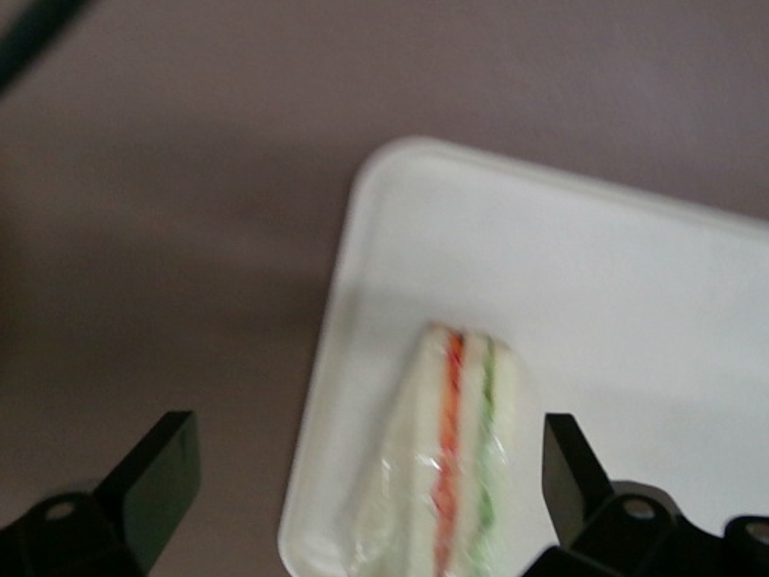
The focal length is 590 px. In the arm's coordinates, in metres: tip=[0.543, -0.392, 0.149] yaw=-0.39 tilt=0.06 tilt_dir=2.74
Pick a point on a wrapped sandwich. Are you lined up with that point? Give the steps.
Wrapped sandwich: at (447, 465)
Spot straight below the gripper: (411, 286)
Error right in the image ≈ 0.018 m
Error up in the image ≈ -0.097 m
Image right, in the arm's axes = (cos(yaw), sin(yaw)) = (cos(-0.39), sin(-0.39)) = (0.925, -0.380)
Image up, in the arm's axes = (-sin(yaw), cos(yaw)) = (0.380, 0.925)
Move = error right × image right + error up × image up = 0.018 × (0.925, -0.380) + (-0.097) × (0.380, 0.925) = (-0.020, -0.097) m
New position = tip + move = (0.543, -0.392) + (-0.020, -0.097) = (0.523, -0.489) m
Length of the move = √((-0.020)² + (-0.097)²) = 0.099 m
Lined up (within 0.02 m)? 0.099 ≥ 0.02, so no
